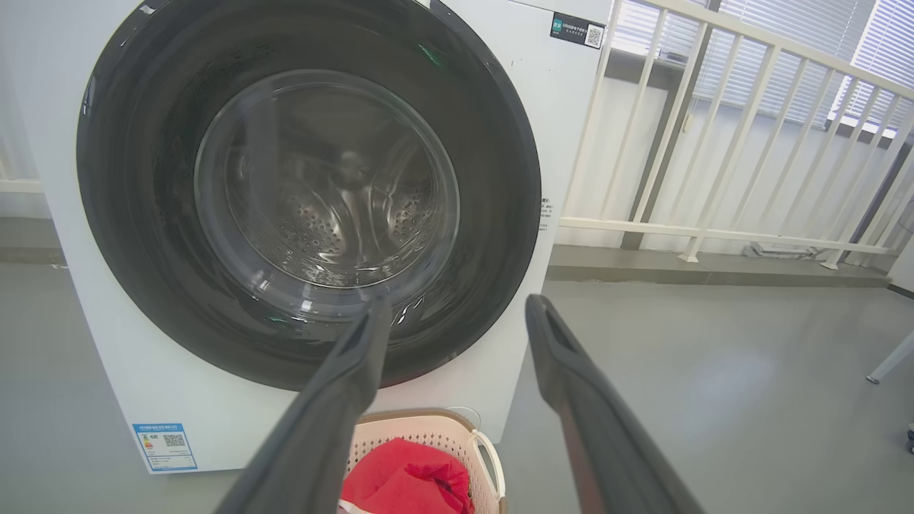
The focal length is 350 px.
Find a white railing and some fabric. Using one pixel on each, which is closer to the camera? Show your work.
White railing: pixel (807, 184), depth ≈ 161.9 cm
Fabric: pixel (408, 479), depth ≈ 43.9 cm
Comparison: 43.9 < 161.9
Answer: fabric
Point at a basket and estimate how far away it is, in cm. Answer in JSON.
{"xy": [433, 427], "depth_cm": 55.1}
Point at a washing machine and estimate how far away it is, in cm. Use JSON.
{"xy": [303, 152], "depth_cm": 40.0}
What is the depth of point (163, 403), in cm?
45.4
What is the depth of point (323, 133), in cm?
38.7
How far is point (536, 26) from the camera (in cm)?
37.2
